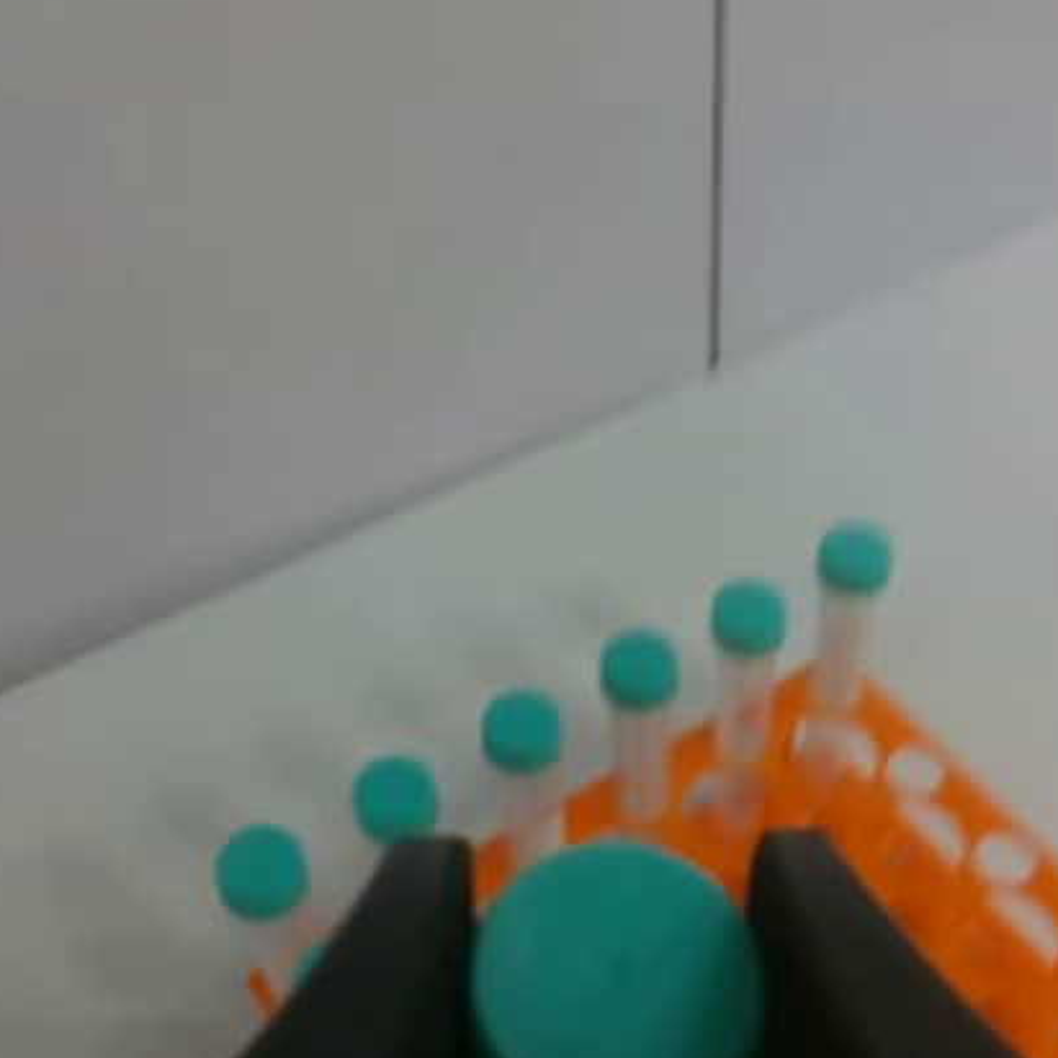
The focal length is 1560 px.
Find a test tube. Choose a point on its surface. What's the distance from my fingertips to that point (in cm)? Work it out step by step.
Where the fingertips would meet: at (615, 945), depth ~ 12.4 cm
Test tube: at (611, 1000), depth ~ 10.6 cm
Forward = object depth - fingertip depth = 10.6 - 12.4 = -1.8 cm
Right of the fingertips ~ -0.1 cm
Down from the fingertips ~ -0.1 cm
Total distance = sqrt(forward**2 + right**2 + down**2) = sqrt((-1.8)**2 + (-0.1)**2 + (-0.1)**2) = 1.8 cm
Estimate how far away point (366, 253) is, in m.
0.570
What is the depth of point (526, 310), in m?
0.628
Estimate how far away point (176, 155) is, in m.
0.506
